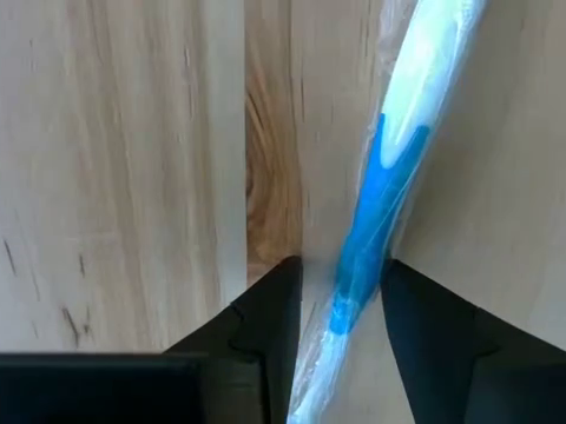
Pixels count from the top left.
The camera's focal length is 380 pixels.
Operator: What's the range from the camera to the blue toothbrush at [368, 224]?
Robot: Judging by eye, the blue toothbrush at [368, 224] is 9.7 cm from the camera.
Operator: Give me the range from the camera to the table at [80, 165].
Robot: The scene depth at the table at [80, 165] is 9.3 cm.
Operator: The spot at [219, 38] and the blue toothbrush at [368, 224]: distance?
Robot: The spot at [219, 38] and the blue toothbrush at [368, 224] are 5.6 cm apart.
Operator: Let me know the depth of the spot at [219, 38].
Robot: Judging by eye, the spot at [219, 38] is 8.4 cm from the camera.
